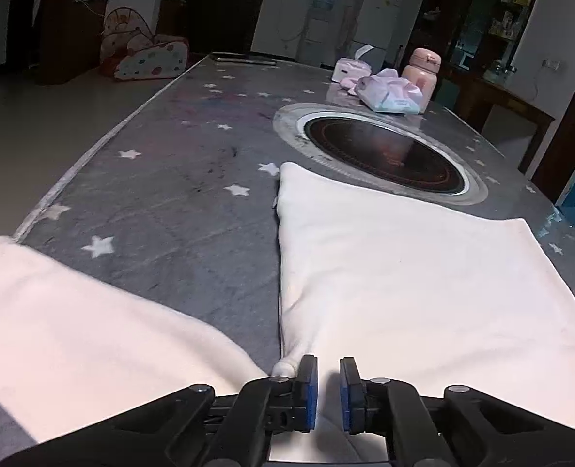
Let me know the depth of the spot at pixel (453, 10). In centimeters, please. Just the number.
343.2

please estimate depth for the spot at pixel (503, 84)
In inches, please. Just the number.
89.6

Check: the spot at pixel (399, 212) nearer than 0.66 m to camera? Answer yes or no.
yes

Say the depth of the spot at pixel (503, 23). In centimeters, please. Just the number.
259.1

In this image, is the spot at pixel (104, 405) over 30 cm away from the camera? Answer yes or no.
no

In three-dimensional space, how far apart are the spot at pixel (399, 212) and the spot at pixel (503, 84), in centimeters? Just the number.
275.9

